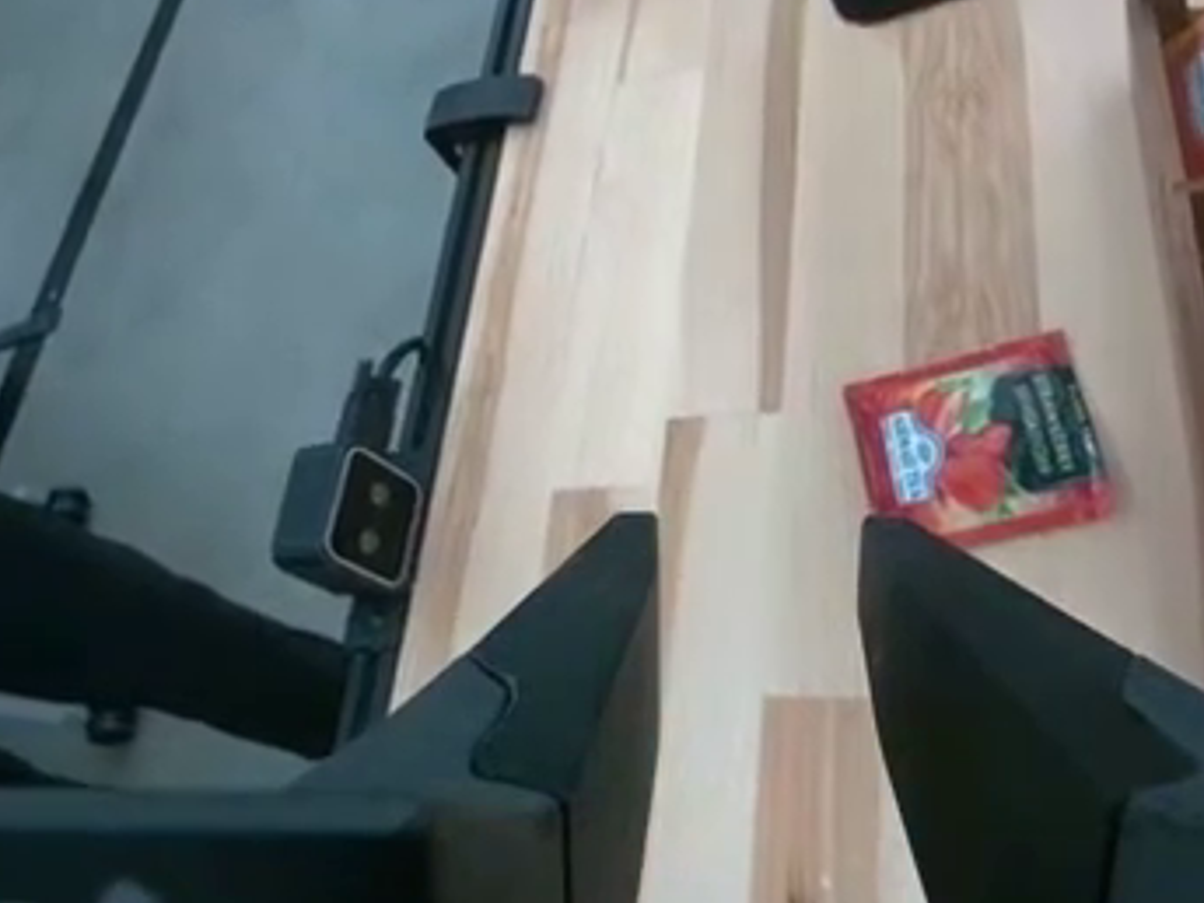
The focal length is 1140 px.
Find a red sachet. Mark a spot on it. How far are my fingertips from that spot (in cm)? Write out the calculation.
Where the fingertips would meet: at (760, 550), depth ≈ 10.9 cm
Red sachet: at (978, 439), depth ≈ 36.9 cm
Forward = object depth - fingertip depth = 36.9 - 10.9 = 26.0 cm
Right of the fingertips ≈ 9.6 cm
Down from the fingertips ≈ 0.8 cm
Straight-line distance = √(forward² + right² + down²) = √(26.0² + 9.6² + 0.8²) = 27.7 cm
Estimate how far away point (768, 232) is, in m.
0.446
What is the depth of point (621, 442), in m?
0.427
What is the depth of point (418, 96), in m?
1.961
